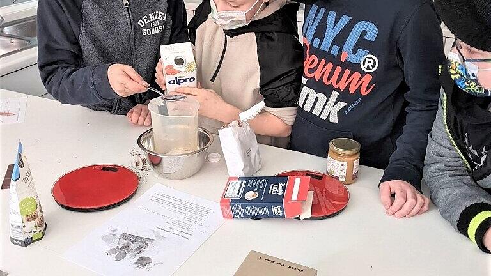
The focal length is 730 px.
longest extent of the red kitchen scale at pixel (95, 188)	0.7 feet
longest extent of the red cardboard box at pixel (264, 197)	0.7 feet
longest extent of the white paper bag at pixel (241, 145)	0.6 feet
sensor-to-plastic measuring beaker at pixel (174, 125) distance	6.6 feet
the plastic measuring beaker at pixel (174, 125)_width	0.5 feet
grip width for the red cardboard box at pixel (264, 197)	0.3 feet
the white paper bag at pixel (241, 145) breadth	0.3 feet
